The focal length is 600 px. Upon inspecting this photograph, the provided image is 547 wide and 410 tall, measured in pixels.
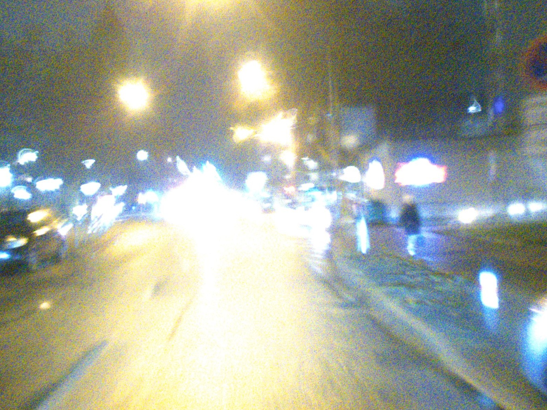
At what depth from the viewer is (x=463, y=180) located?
3325cm

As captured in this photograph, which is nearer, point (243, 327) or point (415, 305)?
point (243, 327)

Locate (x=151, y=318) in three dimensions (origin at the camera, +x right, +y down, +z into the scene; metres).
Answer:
(-1.60, 1.42, 7.82)

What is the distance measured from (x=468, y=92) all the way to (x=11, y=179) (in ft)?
193

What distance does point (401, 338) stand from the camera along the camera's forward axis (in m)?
6.77

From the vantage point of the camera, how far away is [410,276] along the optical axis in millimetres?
11201

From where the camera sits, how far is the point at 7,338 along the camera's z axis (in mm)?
6565

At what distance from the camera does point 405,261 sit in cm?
1368

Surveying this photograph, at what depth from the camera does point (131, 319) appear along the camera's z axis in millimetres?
7660

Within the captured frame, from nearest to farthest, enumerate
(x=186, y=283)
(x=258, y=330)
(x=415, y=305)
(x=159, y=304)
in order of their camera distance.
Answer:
(x=258, y=330) → (x=415, y=305) → (x=159, y=304) → (x=186, y=283)

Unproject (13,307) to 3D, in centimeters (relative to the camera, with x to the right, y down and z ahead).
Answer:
(-380, 143, 871)

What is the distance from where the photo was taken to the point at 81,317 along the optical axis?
25.3 ft

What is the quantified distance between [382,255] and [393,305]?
24.4ft

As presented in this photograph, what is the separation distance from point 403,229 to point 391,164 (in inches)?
701

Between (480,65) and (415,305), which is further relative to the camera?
(415,305)

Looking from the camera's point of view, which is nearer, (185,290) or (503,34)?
(503,34)

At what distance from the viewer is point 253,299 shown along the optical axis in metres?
9.39

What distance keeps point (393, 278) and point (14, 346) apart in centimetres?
694

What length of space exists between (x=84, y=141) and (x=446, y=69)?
53.0 metres

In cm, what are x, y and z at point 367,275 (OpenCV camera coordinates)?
(179, 129, 1159)

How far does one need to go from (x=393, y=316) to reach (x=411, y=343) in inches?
59.0

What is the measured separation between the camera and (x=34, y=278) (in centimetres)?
1253

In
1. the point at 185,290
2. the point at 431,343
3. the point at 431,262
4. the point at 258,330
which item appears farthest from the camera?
the point at 431,262
